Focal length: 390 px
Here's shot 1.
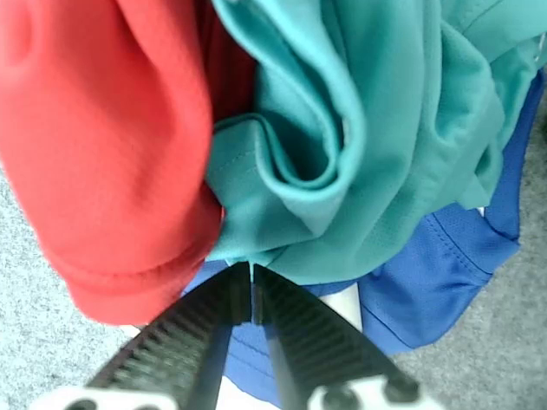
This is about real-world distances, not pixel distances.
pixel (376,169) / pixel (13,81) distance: 9 cm
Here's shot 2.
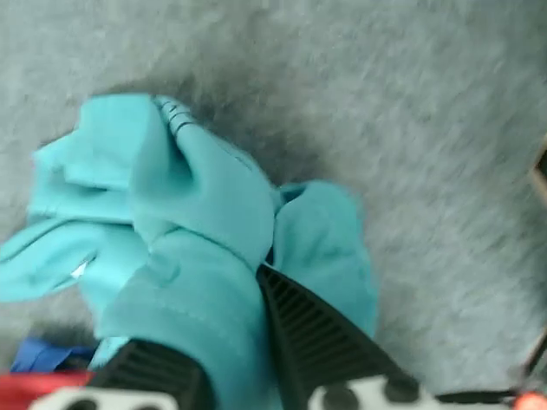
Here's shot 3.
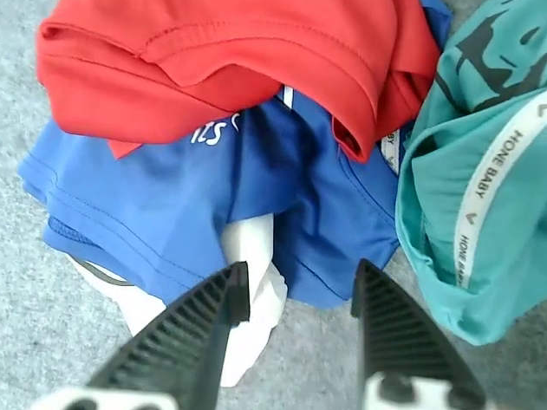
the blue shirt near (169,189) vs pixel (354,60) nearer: pixel (354,60)
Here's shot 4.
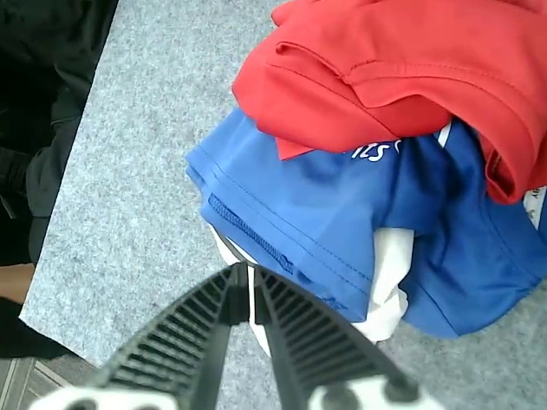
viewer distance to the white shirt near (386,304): 22 cm
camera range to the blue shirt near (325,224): 21 cm
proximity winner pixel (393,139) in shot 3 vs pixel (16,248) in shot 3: pixel (393,139) in shot 3
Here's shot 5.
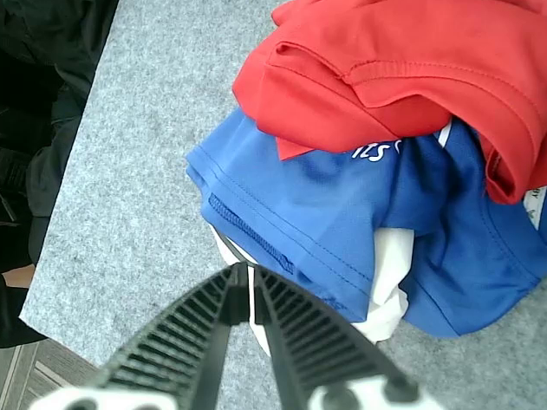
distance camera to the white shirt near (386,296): 21 cm
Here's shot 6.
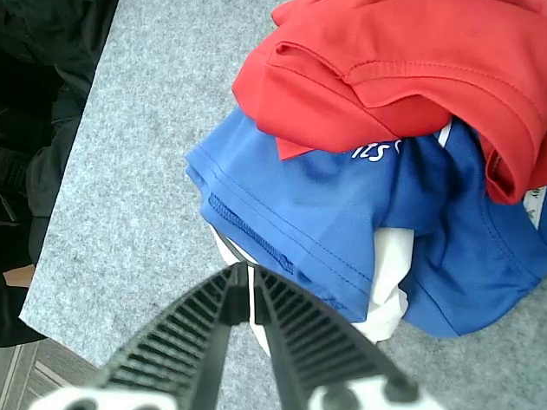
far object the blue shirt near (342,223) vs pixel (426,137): pixel (426,137)
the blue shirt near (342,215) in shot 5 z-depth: 20 cm
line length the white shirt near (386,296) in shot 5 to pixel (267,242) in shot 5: 9 cm
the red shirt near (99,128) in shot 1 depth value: 7 cm
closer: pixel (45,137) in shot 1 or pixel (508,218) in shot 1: pixel (45,137) in shot 1
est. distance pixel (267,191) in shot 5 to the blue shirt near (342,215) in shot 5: 7 cm
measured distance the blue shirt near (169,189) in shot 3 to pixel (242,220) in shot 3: 4 cm
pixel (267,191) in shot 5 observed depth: 26 cm
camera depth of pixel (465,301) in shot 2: 25 cm
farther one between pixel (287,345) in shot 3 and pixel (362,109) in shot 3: pixel (287,345) in shot 3
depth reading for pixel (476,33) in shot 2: 24 cm
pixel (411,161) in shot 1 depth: 12 cm
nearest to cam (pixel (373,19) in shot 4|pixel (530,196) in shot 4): pixel (373,19) in shot 4
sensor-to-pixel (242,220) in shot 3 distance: 18 cm
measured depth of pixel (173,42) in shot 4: 38 cm
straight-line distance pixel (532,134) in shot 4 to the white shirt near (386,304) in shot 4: 11 cm
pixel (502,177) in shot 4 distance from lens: 22 cm
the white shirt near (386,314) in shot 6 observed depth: 22 cm
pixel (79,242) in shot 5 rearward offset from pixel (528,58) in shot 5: 20 cm
